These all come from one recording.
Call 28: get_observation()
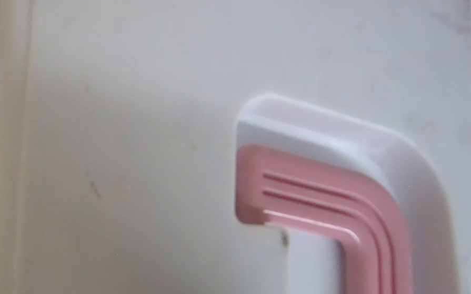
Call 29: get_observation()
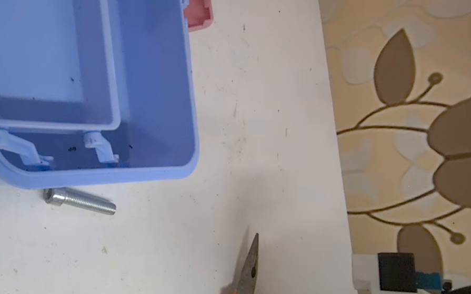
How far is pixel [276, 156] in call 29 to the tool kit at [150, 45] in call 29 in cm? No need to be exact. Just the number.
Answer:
27
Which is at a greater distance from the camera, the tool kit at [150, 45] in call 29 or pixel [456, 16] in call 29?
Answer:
pixel [456, 16] in call 29
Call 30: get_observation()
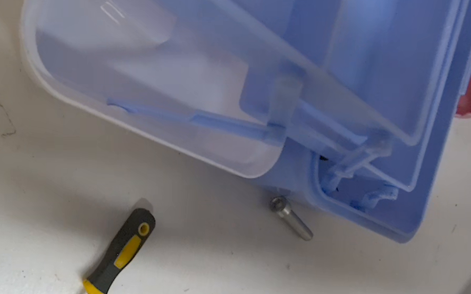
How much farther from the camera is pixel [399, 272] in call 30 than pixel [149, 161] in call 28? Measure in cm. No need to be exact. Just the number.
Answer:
40
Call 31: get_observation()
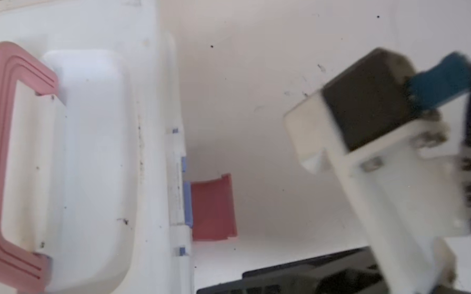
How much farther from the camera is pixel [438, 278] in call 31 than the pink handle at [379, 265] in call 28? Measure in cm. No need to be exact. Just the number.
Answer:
4
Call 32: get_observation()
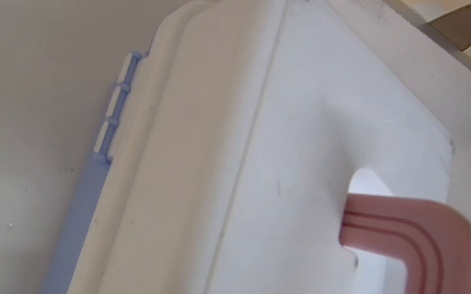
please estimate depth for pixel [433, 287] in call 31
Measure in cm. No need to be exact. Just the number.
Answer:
15
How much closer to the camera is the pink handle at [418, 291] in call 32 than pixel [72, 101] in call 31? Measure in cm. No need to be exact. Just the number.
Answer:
8
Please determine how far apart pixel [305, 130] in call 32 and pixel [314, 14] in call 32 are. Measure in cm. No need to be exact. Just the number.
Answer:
4
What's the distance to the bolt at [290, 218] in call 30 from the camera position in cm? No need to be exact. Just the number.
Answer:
32
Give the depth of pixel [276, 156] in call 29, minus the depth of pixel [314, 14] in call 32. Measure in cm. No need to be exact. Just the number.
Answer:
36
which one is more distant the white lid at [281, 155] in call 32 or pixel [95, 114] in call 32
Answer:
pixel [95, 114] in call 32
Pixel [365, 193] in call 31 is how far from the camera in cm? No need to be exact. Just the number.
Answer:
16
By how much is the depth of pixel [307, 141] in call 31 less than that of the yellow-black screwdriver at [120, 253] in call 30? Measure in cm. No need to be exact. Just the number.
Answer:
3
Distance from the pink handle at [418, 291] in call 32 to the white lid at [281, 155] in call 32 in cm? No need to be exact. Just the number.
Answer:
5
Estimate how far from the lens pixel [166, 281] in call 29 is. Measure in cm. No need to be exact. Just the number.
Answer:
30
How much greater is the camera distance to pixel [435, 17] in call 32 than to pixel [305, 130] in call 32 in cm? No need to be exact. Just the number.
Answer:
41
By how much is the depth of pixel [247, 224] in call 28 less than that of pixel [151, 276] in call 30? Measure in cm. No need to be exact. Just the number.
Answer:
14
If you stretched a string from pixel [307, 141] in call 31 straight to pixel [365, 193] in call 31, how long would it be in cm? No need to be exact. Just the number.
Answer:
3
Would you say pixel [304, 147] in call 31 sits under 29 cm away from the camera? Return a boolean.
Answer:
True
